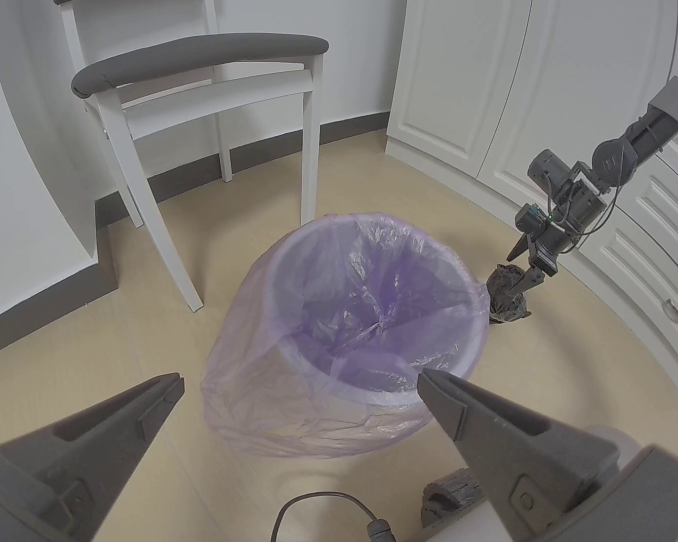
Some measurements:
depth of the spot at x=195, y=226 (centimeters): 61.1
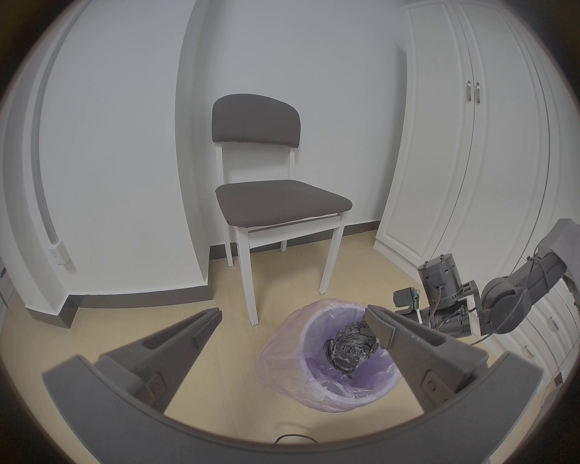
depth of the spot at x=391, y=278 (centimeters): 77.9
